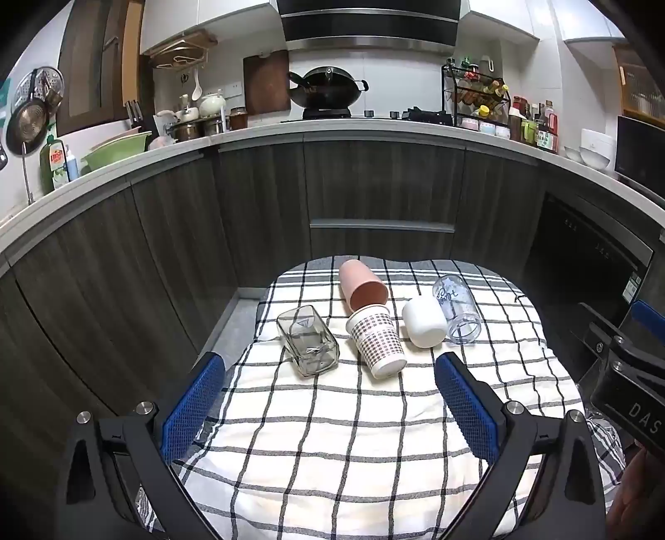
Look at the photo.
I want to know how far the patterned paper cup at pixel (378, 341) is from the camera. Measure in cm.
Its depth is about 33.6 centimetres.

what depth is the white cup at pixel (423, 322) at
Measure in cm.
I'd say 36.2 centimetres.

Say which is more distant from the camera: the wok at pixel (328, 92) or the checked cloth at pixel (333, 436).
The wok, it's more distant.

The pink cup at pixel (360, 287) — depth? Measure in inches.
16.8 inches, roughly.

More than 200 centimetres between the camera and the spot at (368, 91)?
No.

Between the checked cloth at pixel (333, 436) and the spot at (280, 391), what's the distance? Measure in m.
It comes to 0.100 metres.

